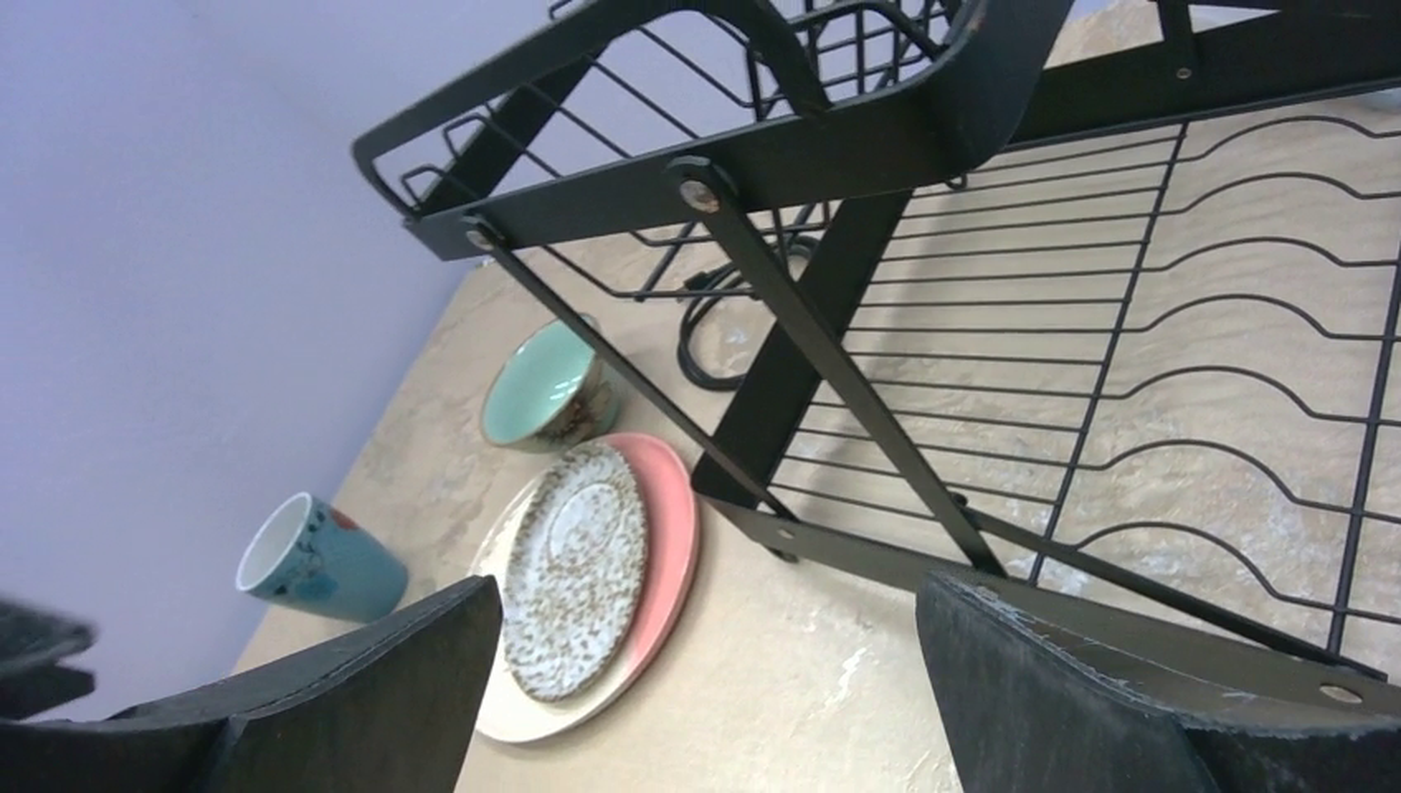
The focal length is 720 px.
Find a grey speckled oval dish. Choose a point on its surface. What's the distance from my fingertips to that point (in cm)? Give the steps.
Where the fingertips would meet: pixel (702, 582), depth ≈ 14.6 cm
Grey speckled oval dish: pixel (575, 569), depth ≈ 45.8 cm
Forward = object depth - fingertip depth = 45.8 - 14.6 = 31.2 cm
Right of the fingertips ≈ -8.6 cm
Down from the fingertips ≈ 6.8 cm
Straight-line distance = √(forward² + right² + down²) = √(31.2² + (-8.6)² + 6.8²) = 33.1 cm
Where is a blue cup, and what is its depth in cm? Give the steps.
Position in the image: (318, 569)
Edge pixels: (305, 610), (350, 520)
Span in the image = √((350 - 305)² + (610 - 520)²) = 101 px
Actual span ≈ 7.3 cm
Depth = focal length · actual span / span in the image = 720 · 7.3 / 101 = 52.0 cm
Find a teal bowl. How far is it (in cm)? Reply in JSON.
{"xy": [532, 395], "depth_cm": 57.3}
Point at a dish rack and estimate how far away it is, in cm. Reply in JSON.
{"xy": [1013, 293], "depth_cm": 38.0}
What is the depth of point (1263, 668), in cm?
19.0
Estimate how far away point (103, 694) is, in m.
0.64
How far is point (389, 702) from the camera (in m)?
0.09
